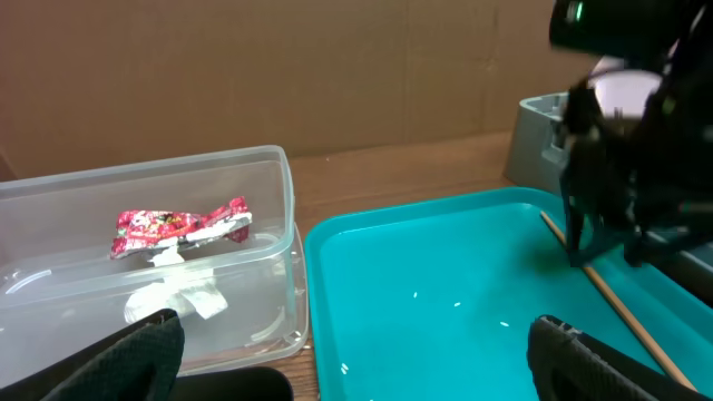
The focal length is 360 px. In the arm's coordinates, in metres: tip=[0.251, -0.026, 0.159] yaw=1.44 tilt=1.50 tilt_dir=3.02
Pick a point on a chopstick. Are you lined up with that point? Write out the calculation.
Chopstick: pixel (633, 320)
Spot straight below the gripper: below the picture
Offset right in the picture ≈ 0.210 m
Offset up in the picture ≈ 0.131 m
Picture right, in the arm's axes = (cos(yaw), sin(yaw)) = (cos(1.44), sin(1.44)) = (0.130, 0.991)
Picture up, in the arm's axes = (-sin(yaw), cos(yaw)) = (-0.991, 0.130)
Move = offset right × picture right + offset up × picture up = 0.210 × (0.130, 0.991) + 0.131 × (-0.991, 0.130) = (-0.103, 0.225) m
Goal = tip + move = (0.251, -0.026) + (-0.103, 0.225) = (0.148, 0.199) m
Length of the move = √((-0.103)² + 0.225²) = 0.247 m
Lined up (within 0.02 m)? 0.247 ≥ 0.02, so no
